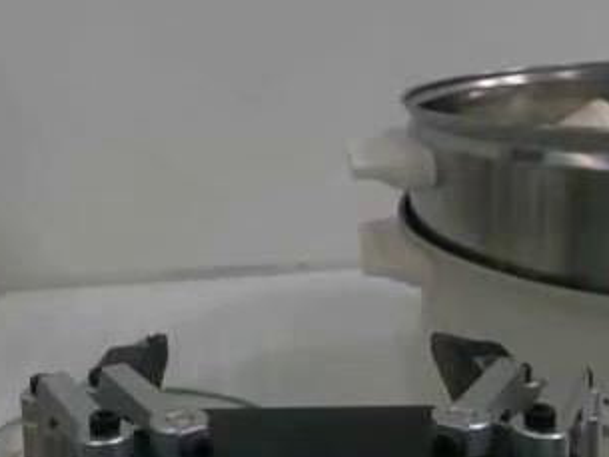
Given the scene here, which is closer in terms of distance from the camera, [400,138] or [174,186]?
[400,138]

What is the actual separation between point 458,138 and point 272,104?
363mm

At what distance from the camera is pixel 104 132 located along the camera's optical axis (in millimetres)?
663

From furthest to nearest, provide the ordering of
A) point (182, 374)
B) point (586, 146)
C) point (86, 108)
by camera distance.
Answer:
point (86, 108) → point (182, 374) → point (586, 146)

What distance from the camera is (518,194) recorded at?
0.997ft

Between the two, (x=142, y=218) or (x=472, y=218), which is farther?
(x=142, y=218)

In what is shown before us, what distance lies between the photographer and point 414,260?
377 millimetres

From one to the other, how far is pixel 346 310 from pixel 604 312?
0.351 m

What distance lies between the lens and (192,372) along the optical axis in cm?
53.5

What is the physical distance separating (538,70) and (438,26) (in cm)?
18.5

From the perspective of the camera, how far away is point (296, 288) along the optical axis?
67.9 cm

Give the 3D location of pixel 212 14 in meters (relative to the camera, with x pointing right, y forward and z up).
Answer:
(-0.090, 0.629, 0.209)

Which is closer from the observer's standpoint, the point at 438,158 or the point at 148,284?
the point at 438,158

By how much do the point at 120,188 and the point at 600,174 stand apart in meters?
0.517

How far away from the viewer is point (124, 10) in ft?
2.048

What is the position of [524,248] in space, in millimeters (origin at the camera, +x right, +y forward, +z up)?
(101, 309, -9)

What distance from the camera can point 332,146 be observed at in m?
0.680

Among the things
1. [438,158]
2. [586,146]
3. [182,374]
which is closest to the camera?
[586,146]

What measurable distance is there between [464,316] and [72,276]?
496 mm

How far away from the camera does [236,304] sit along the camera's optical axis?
65.0cm

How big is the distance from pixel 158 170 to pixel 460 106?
1.126 ft

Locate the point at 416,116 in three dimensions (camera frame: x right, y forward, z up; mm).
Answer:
(60, 358, 61)

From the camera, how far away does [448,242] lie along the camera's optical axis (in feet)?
1.158
